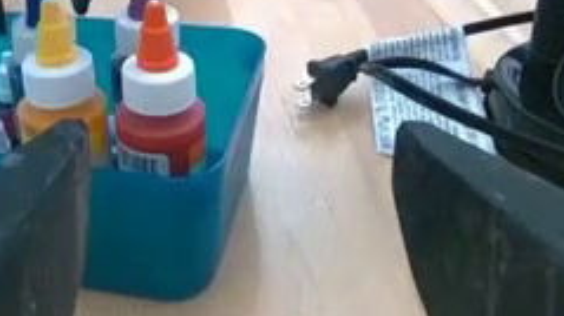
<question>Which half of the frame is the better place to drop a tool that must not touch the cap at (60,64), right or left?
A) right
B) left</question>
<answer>A</answer>
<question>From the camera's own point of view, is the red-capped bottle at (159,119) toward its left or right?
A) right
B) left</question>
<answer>B</answer>
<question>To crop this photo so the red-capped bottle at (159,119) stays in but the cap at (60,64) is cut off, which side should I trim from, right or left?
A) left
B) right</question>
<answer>A</answer>
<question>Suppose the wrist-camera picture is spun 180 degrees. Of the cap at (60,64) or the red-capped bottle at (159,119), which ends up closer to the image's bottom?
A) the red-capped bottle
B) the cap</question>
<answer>B</answer>
